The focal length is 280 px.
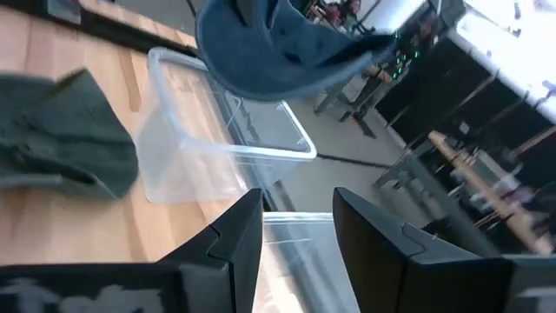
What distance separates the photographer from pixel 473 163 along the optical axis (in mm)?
2711

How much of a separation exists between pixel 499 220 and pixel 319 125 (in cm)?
199.1

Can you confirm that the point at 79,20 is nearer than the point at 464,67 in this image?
Yes

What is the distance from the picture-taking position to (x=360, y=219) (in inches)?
3.28

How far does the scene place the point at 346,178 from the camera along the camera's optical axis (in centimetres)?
292.7

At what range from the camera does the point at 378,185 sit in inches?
128.18

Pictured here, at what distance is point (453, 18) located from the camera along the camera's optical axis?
4453 mm

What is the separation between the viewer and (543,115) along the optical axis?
3.71m

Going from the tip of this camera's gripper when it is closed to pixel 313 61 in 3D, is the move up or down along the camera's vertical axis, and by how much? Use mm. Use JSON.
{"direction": "up", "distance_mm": 118}

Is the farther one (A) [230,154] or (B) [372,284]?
(A) [230,154]

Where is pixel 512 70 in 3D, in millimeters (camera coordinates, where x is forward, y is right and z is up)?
(3962, 3343, 1198)

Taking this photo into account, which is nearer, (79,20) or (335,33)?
(335,33)

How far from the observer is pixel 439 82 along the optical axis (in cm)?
464.9

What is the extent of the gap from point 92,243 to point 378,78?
382.0 centimetres

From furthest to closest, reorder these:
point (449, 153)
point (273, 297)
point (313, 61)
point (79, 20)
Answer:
point (449, 153), point (79, 20), point (273, 297), point (313, 61)

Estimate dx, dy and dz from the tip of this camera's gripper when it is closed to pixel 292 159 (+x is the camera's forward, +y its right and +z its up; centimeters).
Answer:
(32.1, 1.3, 1.2)

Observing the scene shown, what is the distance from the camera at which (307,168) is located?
8.513 feet

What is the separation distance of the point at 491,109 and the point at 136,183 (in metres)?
5.05

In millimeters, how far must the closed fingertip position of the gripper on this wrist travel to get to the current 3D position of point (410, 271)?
53

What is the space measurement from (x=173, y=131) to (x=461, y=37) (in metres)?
5.43

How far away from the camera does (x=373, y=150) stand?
4.05m

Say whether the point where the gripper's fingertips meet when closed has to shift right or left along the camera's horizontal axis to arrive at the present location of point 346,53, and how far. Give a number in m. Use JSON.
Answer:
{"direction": "right", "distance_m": 0.062}

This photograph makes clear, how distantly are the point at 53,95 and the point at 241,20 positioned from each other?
0.834ft

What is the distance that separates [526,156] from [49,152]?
4877 millimetres

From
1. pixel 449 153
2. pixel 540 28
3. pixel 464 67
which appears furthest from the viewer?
pixel 464 67

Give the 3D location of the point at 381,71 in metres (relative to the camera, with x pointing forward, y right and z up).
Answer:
(3.586, 1.340, 1.065)

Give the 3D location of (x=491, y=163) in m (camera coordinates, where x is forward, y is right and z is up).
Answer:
(2.643, 2.030, -0.081)
